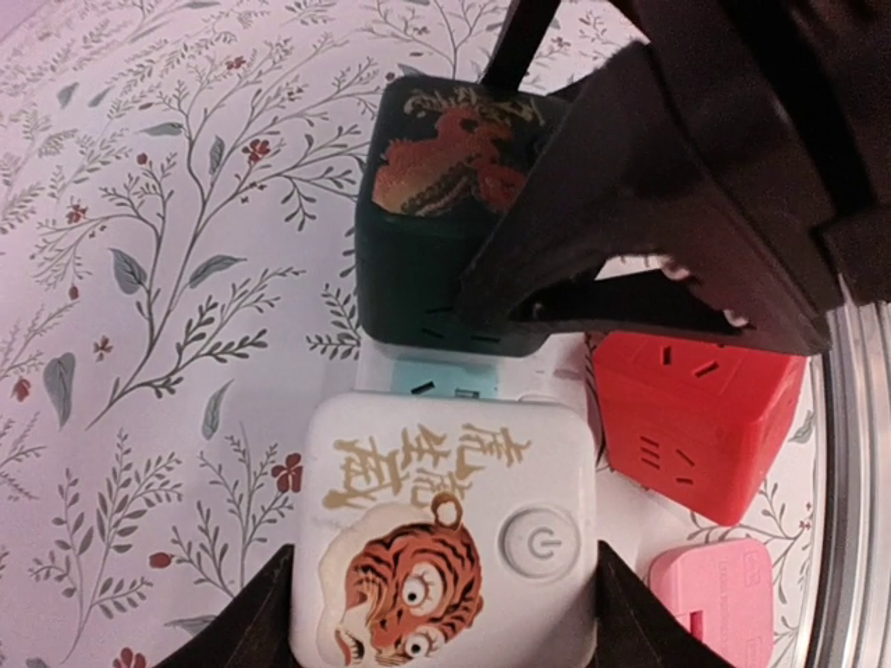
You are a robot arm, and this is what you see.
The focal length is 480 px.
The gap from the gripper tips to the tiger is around 0.02 m.
